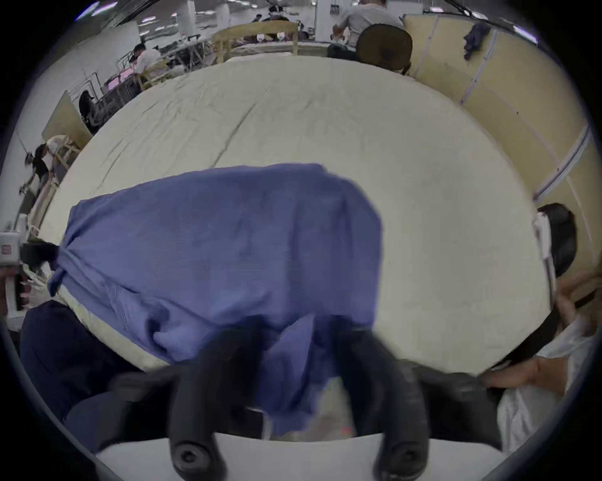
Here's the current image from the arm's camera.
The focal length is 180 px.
- I want to know how far the spot at (195, 311) is from the camera. A rough figure will do.
- 114 millimetres.
- Which sits further from the lens, the spot at (189, 316) or the spot at (281, 196)?
- The spot at (281, 196).
- I want to know how far the spot at (258, 310) is from the camera. A rough figure will do.
- 115 millimetres.
- Can you see whether the spot at (281, 87) or the spot at (318, 249) is farther from the camera?
- The spot at (281, 87).
